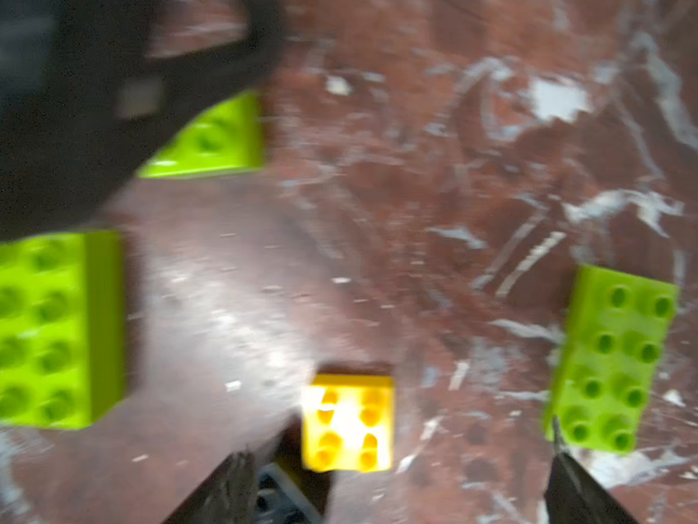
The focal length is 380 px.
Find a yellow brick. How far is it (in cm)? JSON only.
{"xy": [347, 422], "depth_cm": 14.1}
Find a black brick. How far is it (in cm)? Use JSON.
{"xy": [282, 520], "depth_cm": 13.6}
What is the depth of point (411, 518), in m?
0.16
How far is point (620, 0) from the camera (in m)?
0.13
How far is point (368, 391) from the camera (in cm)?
14.0
